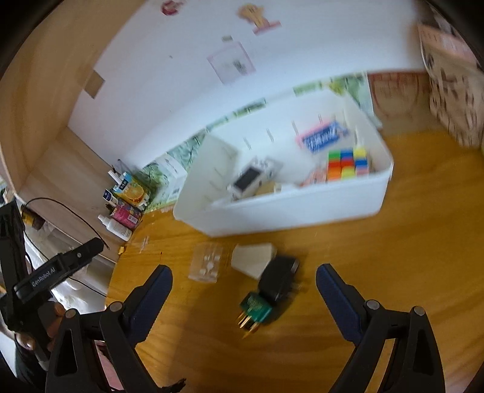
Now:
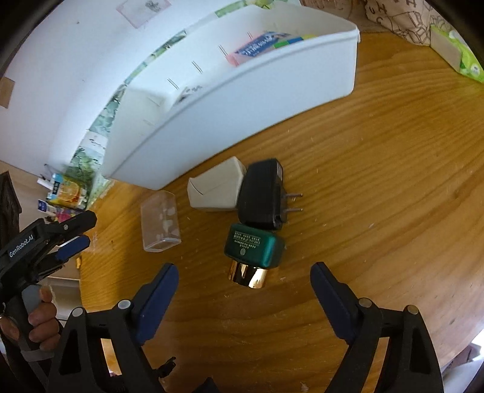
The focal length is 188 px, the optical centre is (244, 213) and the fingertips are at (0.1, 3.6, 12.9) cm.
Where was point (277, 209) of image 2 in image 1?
[282, 291]
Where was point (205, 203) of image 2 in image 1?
[241, 268]
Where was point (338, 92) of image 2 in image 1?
[365, 212]
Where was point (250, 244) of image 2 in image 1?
[255, 307]
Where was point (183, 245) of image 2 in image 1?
[217, 285]
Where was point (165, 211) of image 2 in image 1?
[213, 255]
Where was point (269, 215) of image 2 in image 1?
[275, 293]
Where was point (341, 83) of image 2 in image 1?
[369, 206]
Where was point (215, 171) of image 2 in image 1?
[253, 249]
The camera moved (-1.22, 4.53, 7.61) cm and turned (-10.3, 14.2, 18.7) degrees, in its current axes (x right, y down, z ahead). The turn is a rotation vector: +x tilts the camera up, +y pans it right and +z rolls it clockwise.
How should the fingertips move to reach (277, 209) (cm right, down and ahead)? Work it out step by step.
Same point in image 1: (282, 291)
Lens distortion: too large to triangulate
Depth by eye: about 13.6 cm
Right of the camera = (x - centre x) * depth / focal length = (277 - 244) * 13.6 / 188 = 2.4 cm
Down from the camera = (y - centre y) * depth / focal length = (209 - 213) * 13.6 / 188 = -0.3 cm
Offset = (right, down, depth) - fingertips = (2.4, -0.3, 13.6) - (0.1, 3.6, 12.9) = (2.3, -3.9, 0.7) cm
If I closed now, would that point be between the fingertips? no
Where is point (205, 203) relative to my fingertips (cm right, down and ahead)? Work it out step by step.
Same point in image 1: (241, 268)
Lens distortion: too large to triangulate
Depth by eye: about 16.6 cm
Right of the camera = (x - centre x) * depth / focal length = (205 - 244) * 16.6 / 188 = -3.4 cm
Down from the camera = (y - centre y) * depth / focal length = (203 - 213) * 16.6 / 188 = -0.9 cm
Offset = (right, down, depth) - fingertips = (-3.4, -0.9, 16.6) - (0.1, 3.6, 12.9) = (-3.5, -4.5, 3.7) cm
If I closed now, would that point be between the fingertips? no
